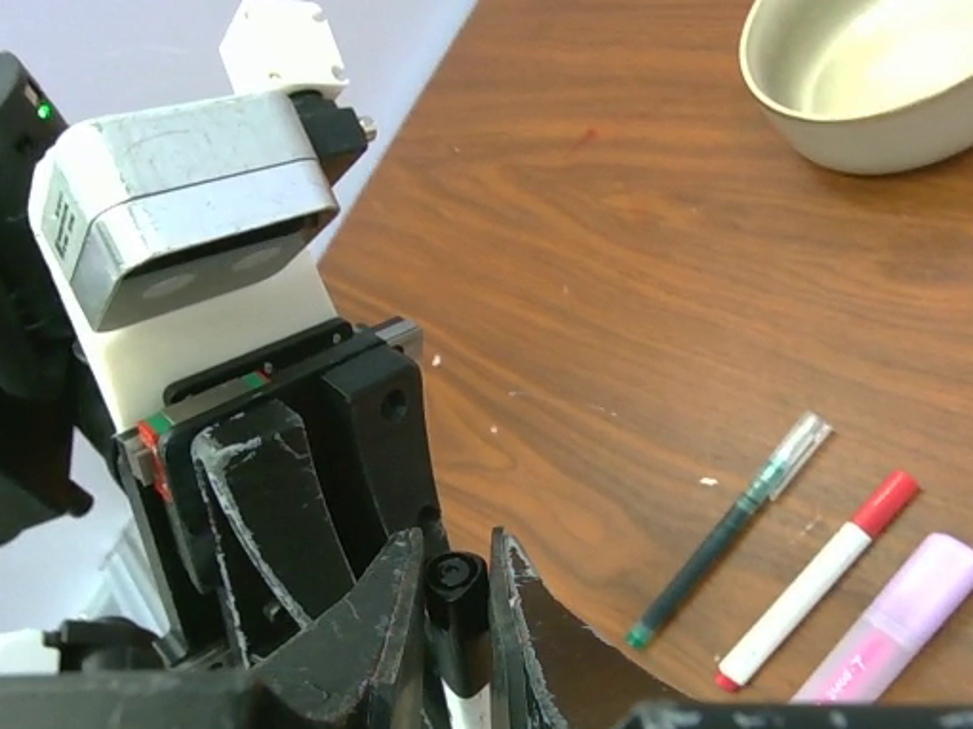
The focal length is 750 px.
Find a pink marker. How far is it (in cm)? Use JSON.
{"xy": [945, 568], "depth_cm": 28.8}
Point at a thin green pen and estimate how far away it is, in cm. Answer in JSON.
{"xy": [804, 438], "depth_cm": 35.2}
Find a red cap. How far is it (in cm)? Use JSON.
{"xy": [897, 488], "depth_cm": 31.7}
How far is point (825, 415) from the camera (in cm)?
35.7
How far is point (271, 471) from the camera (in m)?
0.157
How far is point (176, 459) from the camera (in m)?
0.155
